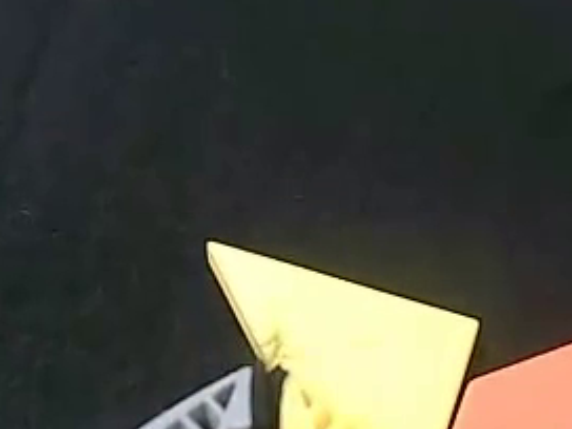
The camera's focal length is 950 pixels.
<question>What's the distance to the yellow triangle near (360, 335) from the camera position?</question>
<answer>About 21.9 centimeters from the camera.</answer>
<question>Which one is closer to the lens, pixel (398, 324) or pixel (440, 91), in this image?</question>
<answer>Pixel (398, 324) is the nearer one.</answer>
<question>Depth estimate for pixel (36, 255), please.</question>
<answer>The depth is 23.9 centimeters.</answer>
<question>How long would a straight line from the yellow triangle near (360, 335) to pixel (398, 324) be?</question>
<answer>About 0.9 centimeters.</answer>
<question>What's the range from the camera to pixel (70, 83)?</question>
<answer>28.3 centimeters from the camera.</answer>
<question>Estimate the distance that separates pixel (15, 106) and pixel (440, 91).</question>
<answer>12.2 centimeters or so.</answer>
